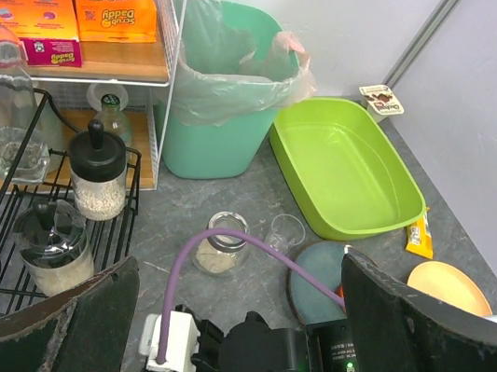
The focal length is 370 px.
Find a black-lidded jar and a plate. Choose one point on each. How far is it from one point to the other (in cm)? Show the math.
Black-lidded jar: at (96, 152), depth ≈ 40.1 cm
Plate: at (434, 278), depth ≈ 76.4 cm
Difference in the image plane ≈ 59.9 cm
Depth difference = 76.4 - 40.1 = 36.3 cm
Distance = sqrt(difference in the image plane^2 + depth difference^2) = sqrt(59.9^2 + 36.3^2) = 70.0 cm
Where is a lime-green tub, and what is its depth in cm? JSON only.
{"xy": [353, 187], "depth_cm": 84.7}
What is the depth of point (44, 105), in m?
0.427
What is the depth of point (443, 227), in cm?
87.0
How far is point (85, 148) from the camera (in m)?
0.399
